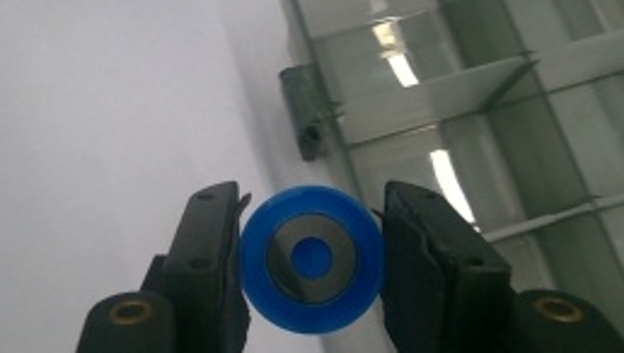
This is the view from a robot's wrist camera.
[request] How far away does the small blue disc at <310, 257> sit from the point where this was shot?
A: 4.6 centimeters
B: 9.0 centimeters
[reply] B
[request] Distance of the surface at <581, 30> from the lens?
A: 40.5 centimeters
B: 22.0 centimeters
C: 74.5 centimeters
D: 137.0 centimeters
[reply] B
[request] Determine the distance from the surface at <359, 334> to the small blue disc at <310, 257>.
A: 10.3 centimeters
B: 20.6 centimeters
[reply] A
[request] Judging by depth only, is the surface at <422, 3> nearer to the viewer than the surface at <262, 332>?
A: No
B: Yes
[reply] A
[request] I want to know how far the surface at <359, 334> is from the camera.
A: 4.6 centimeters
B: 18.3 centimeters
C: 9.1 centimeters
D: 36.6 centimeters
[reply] B
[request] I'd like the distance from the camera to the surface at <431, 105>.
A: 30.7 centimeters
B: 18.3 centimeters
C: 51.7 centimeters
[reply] B
